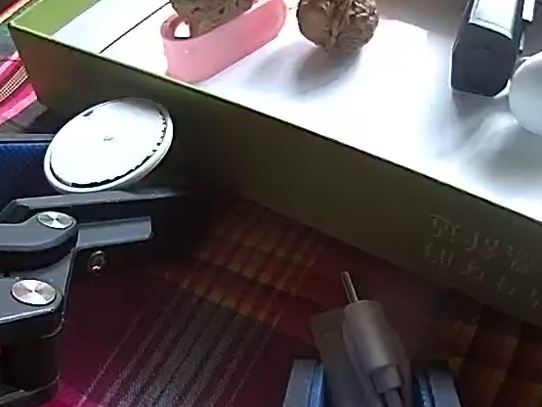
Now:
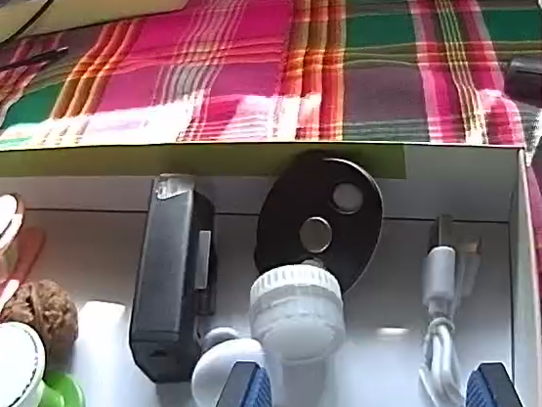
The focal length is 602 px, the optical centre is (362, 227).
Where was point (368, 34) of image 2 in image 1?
out of view
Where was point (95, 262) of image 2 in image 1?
out of view
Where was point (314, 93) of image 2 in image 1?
out of view
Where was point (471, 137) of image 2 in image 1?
out of view
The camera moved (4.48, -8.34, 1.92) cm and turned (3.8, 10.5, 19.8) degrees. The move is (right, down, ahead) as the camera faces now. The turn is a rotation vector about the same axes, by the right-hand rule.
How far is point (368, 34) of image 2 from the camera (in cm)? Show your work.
In image 1: out of view, so can't triangulate
Depth: about 30.7 cm
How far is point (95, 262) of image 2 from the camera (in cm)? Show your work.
In image 1: out of view, so can't triangulate
Depth: about 21.2 cm
